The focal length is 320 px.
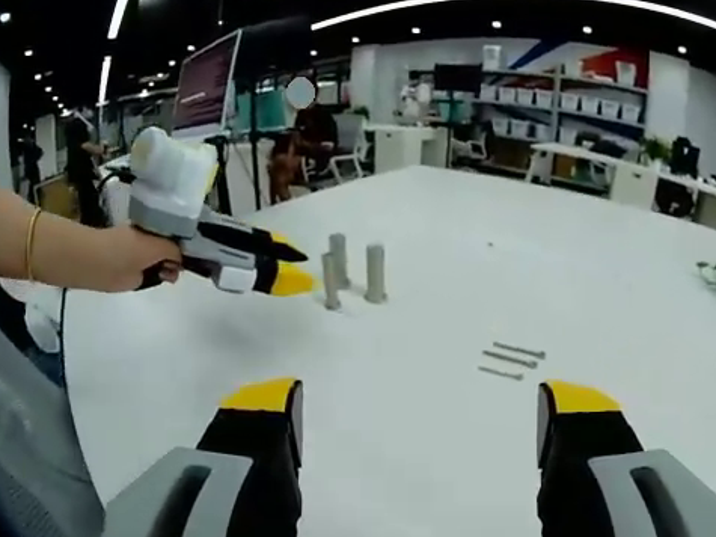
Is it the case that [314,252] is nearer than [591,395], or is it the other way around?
[591,395]

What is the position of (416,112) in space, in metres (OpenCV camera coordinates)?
(0.840, -2.355, 4.351)

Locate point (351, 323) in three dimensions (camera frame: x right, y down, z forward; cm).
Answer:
(-0.7, 5.7, 32.9)

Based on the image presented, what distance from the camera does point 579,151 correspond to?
104.90 inches

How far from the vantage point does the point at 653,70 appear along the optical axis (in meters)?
2.529

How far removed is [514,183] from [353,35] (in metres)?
6.167

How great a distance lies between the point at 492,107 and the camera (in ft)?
15.185

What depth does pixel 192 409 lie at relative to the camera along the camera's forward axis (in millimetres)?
222

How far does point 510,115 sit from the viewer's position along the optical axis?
4471 mm

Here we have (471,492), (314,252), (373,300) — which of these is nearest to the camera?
(471,492)

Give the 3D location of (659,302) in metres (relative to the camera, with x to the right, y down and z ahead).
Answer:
(0.411, 0.060, 0.293)

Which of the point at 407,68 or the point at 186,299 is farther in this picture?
the point at 407,68

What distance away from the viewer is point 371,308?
1.153ft

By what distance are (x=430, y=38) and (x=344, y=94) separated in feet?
6.726

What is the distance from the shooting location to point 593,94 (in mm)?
3429

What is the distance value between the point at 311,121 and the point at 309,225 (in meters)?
2.027

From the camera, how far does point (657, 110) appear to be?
2.742m

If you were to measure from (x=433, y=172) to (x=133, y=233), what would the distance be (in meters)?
0.996

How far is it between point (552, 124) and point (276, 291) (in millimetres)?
5373

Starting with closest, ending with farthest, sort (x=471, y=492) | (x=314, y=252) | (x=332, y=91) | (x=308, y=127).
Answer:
(x=471, y=492), (x=314, y=252), (x=308, y=127), (x=332, y=91)

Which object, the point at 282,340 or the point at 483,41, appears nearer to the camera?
the point at 282,340

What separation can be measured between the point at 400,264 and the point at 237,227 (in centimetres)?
23.3

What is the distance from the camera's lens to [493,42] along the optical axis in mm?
4269
